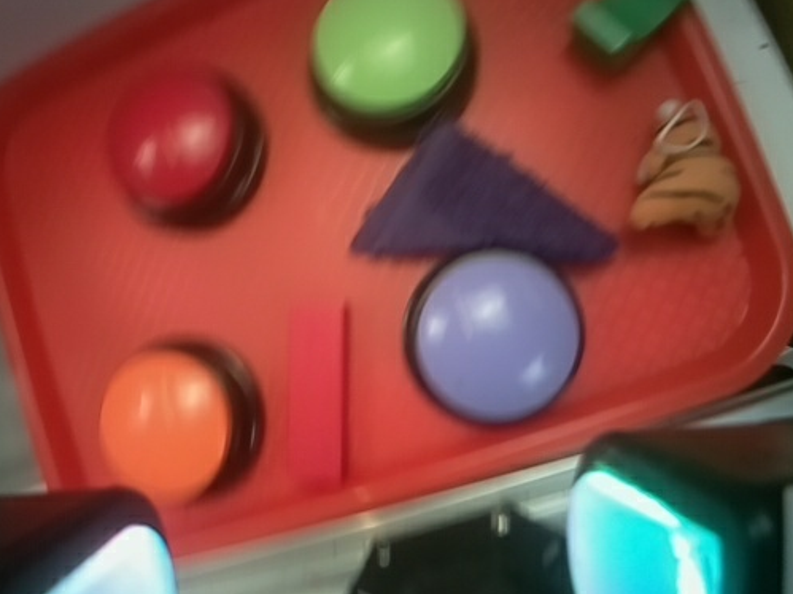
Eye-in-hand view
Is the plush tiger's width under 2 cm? nope
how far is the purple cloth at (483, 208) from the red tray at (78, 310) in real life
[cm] 23.6
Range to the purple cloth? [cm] 25.0
